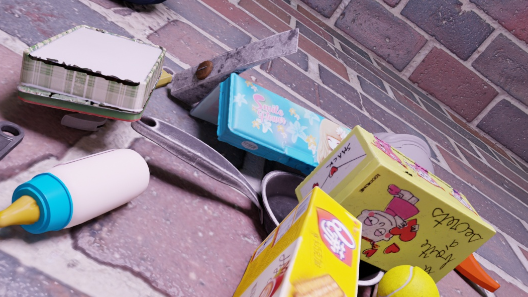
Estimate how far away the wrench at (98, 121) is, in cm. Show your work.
Edge pixels: (62, 124), (173, 73)
Physical size across the view ≈ 15.8 cm
Size in the image = sqrt((173 - 62)^2 + (124 - 73)^2) = 122 px
Focal length ≈ 460 px
Depth = focal length * physical size / size in the image = 460 * 15.8 / 122 = 59.6 cm
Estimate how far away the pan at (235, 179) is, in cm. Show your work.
Edge pixels: (141, 117), (376, 283)
Physical size across the view ≈ 34.0 cm
Size in the image = sqrt((376 - 141)^2 + (283 - 117)^2) = 288 px
Depth = focal length * physical size / size in the image = 460 * 34.0 / 288 = 54.3 cm
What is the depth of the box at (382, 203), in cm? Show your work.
Edge pixels: (337, 145), (461, 264)
Physical size across the view ≈ 20.8 cm
Size in the image = sqrt((461 - 337)^2 + (264 - 145)^2) = 172 px
Depth = focal length * physical size / size in the image = 460 * 20.8 / 172 = 55.6 cm
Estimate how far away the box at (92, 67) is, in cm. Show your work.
Edge pixels: (22, 55), (158, 82)
Physical size across the view ≈ 15.3 cm
Size in the image = sqrt((158 - 22)^2 + (82 - 55)^2) = 139 px
Depth = focal length * physical size / size in the image = 460 * 15.3 / 139 = 50.6 cm
